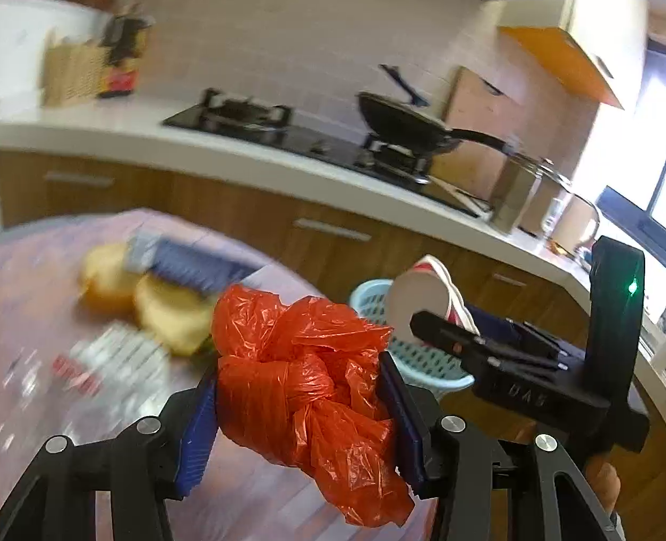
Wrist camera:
What is the depth value of the spot at pixel [73, 162]? 40.9 cm.
What is the depth value of the blue carton at [191, 264]? 28.2 cm.
What is the depth value of the crumpled orange plastic bag at [303, 386]? 9.9 cm.
What is the depth value of the spot at pixel [483, 203]? 105.5 cm.
What is the depth value of the spot at pixel [569, 329]? 78.5 cm.
What is the depth value of the spot at pixel [64, 423]? 15.2 cm.
